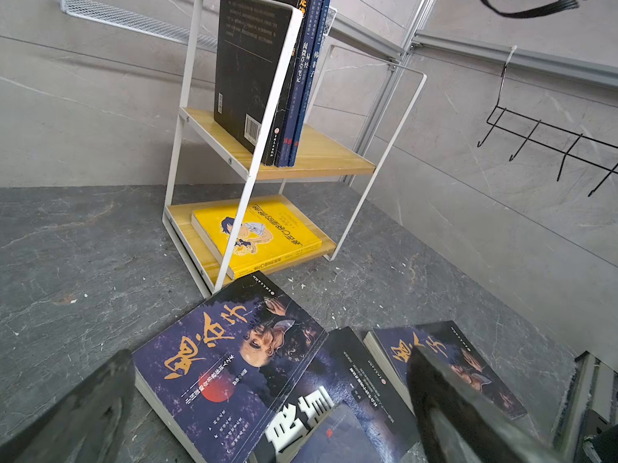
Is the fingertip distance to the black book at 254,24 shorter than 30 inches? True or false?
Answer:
True.
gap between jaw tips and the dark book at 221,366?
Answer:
roughly 9.9 inches
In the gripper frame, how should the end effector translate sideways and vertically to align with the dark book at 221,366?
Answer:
Move the gripper 2.2 inches to the left and 7.8 inches down.
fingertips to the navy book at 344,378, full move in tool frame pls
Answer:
The fingertips will meet the navy book at 344,378 after a gripper-frame move of 3.8 inches to the right, 10.1 inches down and 6.5 inches forward.
